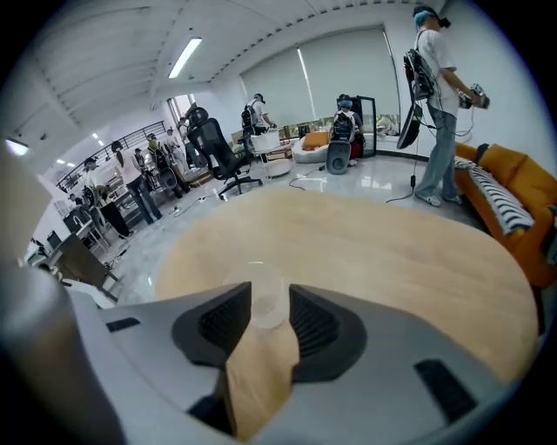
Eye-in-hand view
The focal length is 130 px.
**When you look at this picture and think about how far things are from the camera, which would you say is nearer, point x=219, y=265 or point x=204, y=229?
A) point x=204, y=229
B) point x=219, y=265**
B) point x=219, y=265

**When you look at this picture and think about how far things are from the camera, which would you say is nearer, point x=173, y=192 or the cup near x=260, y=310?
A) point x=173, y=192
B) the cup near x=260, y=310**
B) the cup near x=260, y=310

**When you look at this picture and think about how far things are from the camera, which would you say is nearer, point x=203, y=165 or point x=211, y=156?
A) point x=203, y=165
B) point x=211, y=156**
B) point x=211, y=156

